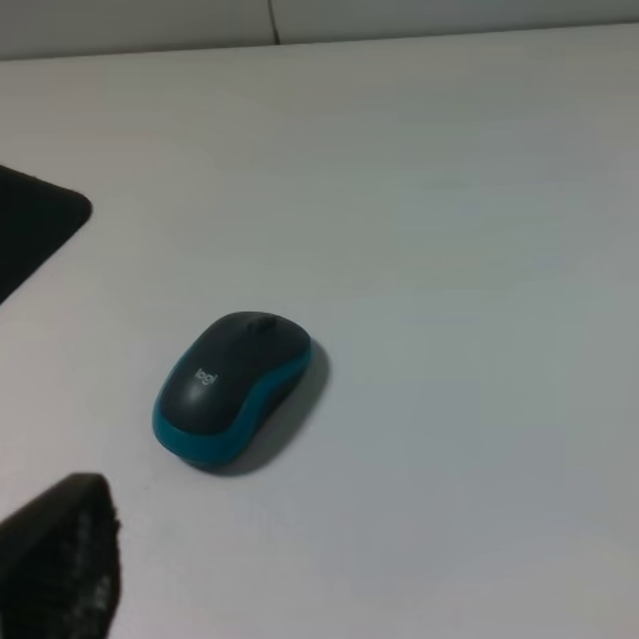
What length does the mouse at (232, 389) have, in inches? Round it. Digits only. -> 4
